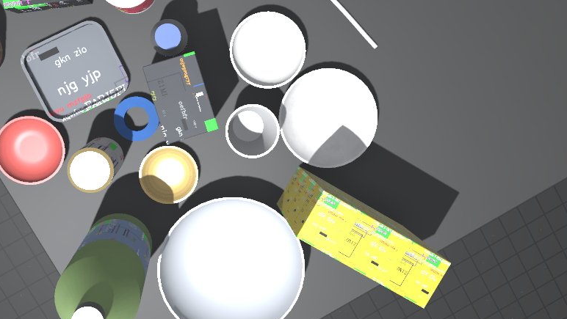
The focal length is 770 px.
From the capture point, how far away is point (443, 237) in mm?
1085

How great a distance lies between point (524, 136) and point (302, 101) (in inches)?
12.51

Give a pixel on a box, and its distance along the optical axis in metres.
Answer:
(361, 237), 0.856 metres

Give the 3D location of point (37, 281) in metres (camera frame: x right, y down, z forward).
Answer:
(-0.532, 0.265, 1.665)

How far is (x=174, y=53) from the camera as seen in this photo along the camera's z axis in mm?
924

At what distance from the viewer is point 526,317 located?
180.4cm

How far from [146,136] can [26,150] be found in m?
0.158

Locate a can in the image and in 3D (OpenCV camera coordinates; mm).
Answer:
(95, 165), at (-216, 7, 885)

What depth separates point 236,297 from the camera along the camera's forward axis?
41.33 inches

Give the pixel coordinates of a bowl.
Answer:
(327,118)

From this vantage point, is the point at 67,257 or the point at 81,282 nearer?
the point at 81,282

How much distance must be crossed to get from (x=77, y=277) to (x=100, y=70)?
0.325m

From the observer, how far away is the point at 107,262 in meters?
0.795

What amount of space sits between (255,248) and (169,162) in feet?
0.544

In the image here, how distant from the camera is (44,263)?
166.2 cm

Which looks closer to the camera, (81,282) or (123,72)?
(81,282)

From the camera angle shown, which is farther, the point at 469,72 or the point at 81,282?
the point at 469,72

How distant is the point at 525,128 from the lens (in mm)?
1079

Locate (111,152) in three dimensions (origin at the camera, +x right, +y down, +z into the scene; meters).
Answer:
(-0.206, -0.008, 0.919)

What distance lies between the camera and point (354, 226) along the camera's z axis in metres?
0.854
